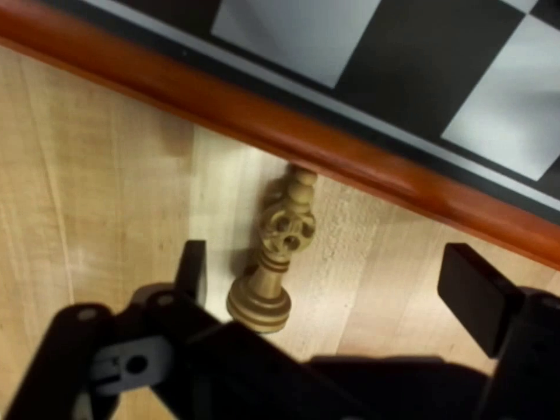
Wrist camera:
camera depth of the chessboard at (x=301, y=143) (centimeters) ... 14.3
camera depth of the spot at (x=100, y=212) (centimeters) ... 17.2
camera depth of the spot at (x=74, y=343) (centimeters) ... 9.2
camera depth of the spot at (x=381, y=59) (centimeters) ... 12.7
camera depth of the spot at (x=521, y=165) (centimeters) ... 14.7
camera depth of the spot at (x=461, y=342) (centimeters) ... 21.8
